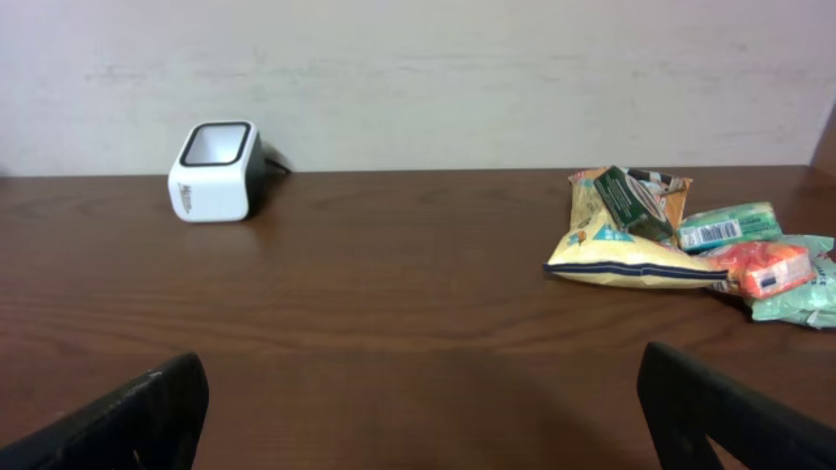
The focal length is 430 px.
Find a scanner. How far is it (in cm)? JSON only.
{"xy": [214, 170], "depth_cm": 47.9}
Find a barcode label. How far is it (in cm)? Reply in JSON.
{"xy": [725, 225], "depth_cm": 40.3}
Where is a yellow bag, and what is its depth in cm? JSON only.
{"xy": [627, 248], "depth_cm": 36.0}
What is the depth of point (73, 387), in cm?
30.3
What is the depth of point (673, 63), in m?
0.55
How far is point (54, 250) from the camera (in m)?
0.46
